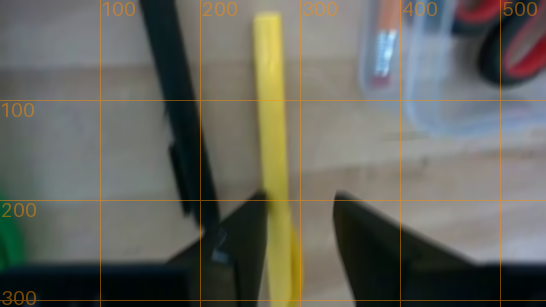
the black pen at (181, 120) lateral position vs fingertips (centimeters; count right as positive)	-4
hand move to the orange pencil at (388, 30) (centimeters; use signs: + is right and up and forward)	3, 7, 2
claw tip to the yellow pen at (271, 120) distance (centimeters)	3
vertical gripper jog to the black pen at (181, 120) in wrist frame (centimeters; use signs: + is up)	3
